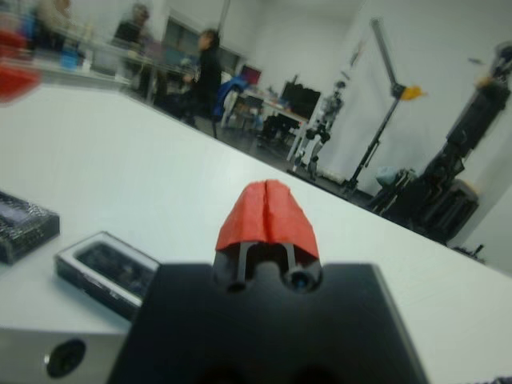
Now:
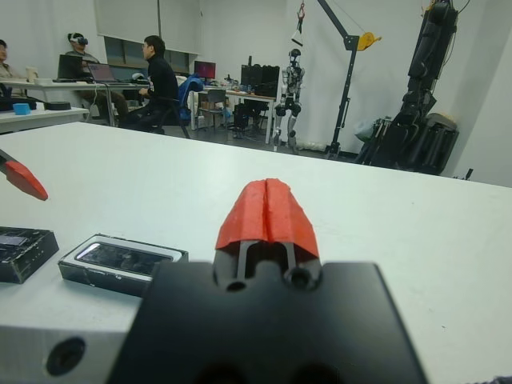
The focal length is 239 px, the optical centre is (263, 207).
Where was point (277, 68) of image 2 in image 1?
[318, 93]
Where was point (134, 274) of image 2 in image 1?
[129, 294]
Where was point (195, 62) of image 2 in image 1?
[244, 66]
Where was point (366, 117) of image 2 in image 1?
[392, 164]
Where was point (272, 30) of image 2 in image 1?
[324, 57]
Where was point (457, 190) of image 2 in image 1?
[473, 276]
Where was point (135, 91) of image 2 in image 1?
[179, 76]
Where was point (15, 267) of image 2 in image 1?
[9, 247]
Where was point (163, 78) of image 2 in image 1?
[209, 71]
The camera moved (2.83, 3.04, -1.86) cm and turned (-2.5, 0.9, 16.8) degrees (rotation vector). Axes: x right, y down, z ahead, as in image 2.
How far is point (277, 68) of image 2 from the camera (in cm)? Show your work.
In image 1: (318, 93)
Lens distortion: small
Without the rotation = (318, 93) rotated by (2.5, -0.9, -16.8) degrees = (278, 70)
Shift in y = 70 - 68 = 2 px, too small to triangulate
Depth ≈ 355.7 cm
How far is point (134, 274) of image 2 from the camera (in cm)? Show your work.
In image 1: (129, 294)
Lens distortion: small
Without the rotation = (129, 294) rotated by (2.5, -0.9, -16.8) degrees = (156, 318)
Shift in y = 318 - 274 = 44 px
Pixels from centre = 318 - 207 = 111 px
Depth = (focal length · move down - pixels from centre · move ahead) / shift = (239 · 3.04 - 111 · (-1.86)) / 44 = (726.56 - (-206.46)) / 44 = 933.02 / 44 = 21.2 cm
